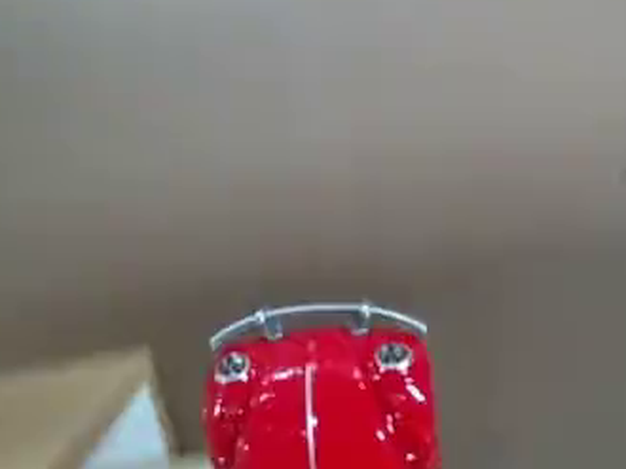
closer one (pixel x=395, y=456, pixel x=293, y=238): Pixel x=395, y=456.
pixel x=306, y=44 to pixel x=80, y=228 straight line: 148 mm.
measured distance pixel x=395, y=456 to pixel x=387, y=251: 257 mm.
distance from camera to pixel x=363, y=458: 124 mm.
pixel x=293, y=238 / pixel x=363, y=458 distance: 262 mm.
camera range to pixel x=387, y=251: 379 mm.
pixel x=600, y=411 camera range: 384 mm.
